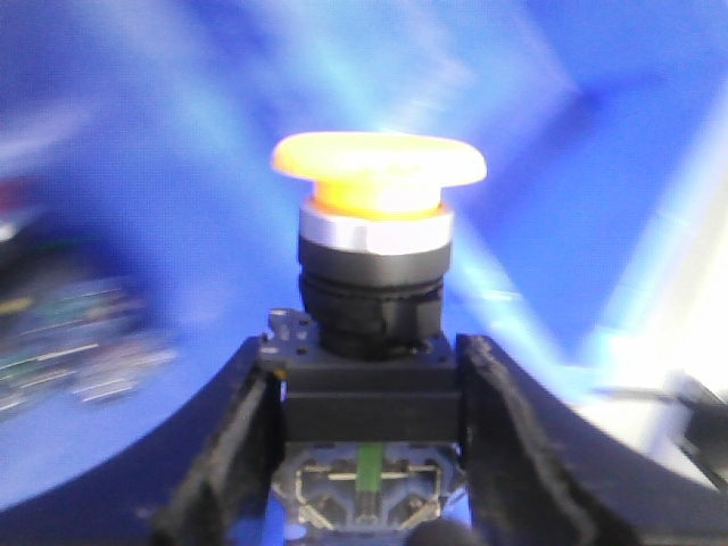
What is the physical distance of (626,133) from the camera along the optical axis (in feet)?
1.558

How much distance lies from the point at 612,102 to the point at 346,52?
0.293 m

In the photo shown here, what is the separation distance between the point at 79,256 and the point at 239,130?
11.1 centimetres

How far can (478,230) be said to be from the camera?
0.467 metres

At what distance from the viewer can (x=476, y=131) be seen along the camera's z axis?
1.649 ft

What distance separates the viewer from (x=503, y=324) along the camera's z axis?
22.2 centimetres

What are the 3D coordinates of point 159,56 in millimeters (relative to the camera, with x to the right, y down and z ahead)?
(-65, -61, 178)

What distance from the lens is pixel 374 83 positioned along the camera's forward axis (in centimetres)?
45.4

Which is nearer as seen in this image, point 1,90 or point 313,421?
point 313,421

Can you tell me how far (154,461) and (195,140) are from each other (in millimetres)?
132

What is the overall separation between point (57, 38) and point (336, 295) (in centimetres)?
15.4

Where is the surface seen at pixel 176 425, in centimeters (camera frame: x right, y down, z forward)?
(-2.7, 2.5, 8.0)

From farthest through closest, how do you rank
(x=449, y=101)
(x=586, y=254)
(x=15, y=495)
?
(x=449, y=101)
(x=586, y=254)
(x=15, y=495)

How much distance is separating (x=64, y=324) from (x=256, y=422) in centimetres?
18.5

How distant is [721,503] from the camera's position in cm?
6.0

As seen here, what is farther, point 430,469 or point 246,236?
point 246,236

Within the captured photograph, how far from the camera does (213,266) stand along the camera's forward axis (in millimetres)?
217

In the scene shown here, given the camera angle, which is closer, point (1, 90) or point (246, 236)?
point (246, 236)

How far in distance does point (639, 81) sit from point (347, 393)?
553 mm

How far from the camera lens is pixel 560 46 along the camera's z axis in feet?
1.883

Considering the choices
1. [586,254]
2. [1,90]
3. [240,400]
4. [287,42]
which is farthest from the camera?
[287,42]

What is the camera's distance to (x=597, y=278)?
295 mm

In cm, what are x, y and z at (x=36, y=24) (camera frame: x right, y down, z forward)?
(-11.0, -7.5, 18.8)
